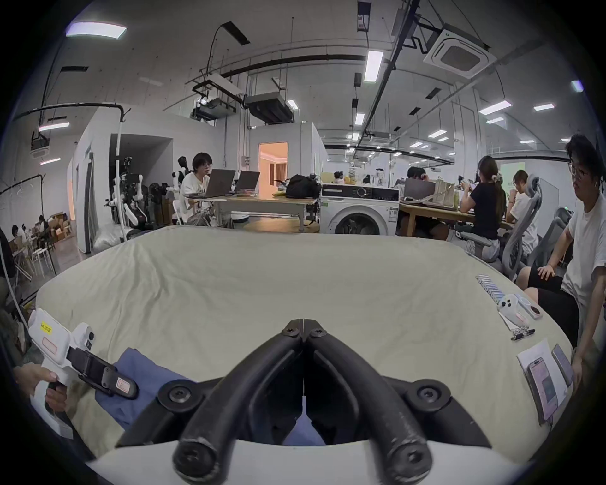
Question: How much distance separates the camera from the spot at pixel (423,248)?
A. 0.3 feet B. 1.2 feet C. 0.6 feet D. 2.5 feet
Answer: D

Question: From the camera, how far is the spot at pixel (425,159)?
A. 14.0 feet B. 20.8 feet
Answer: B

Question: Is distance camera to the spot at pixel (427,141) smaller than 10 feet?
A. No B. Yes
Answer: A

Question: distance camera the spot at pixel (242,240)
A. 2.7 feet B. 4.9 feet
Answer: A

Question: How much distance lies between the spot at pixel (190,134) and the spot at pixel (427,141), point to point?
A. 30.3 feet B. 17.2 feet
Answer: A

